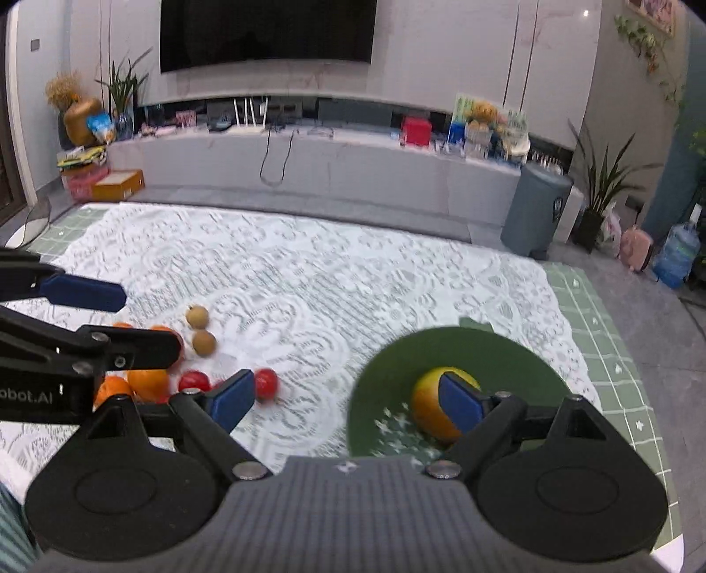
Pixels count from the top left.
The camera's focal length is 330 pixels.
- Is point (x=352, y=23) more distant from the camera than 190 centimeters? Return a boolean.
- false
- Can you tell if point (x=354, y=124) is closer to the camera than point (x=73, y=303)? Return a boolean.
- false
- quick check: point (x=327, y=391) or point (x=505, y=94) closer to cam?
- Between point (x=327, y=391) and point (x=505, y=94), the one that comes first in depth is point (x=327, y=391).
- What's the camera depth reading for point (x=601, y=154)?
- Relative to the camera, point (x=601, y=154) sits at a depth of 128 centimeters.
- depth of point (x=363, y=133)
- Point (x=363, y=133) has a depth from the camera of 155 centimeters.
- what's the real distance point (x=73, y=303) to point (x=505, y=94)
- The distance of point (x=73, y=303) from point (x=505, y=94) is about 184 centimeters.
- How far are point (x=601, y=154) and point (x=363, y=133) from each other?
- Point (x=601, y=154) and point (x=363, y=133) sit about 133 centimeters from each other.
